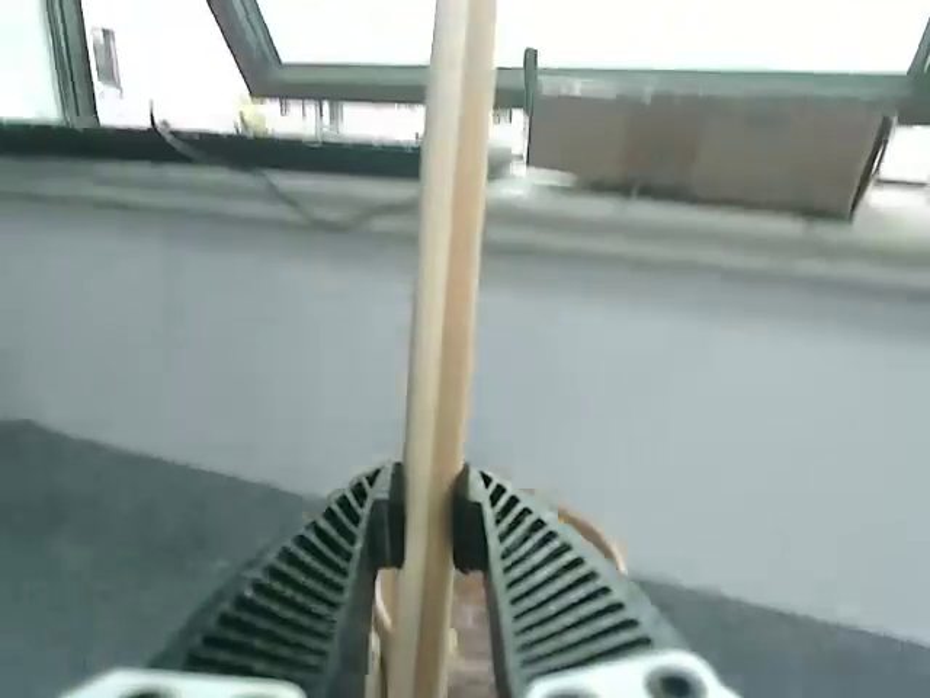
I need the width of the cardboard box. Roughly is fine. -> 2 inches
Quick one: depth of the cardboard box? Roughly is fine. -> 13 inches
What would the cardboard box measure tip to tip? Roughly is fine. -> 7 inches
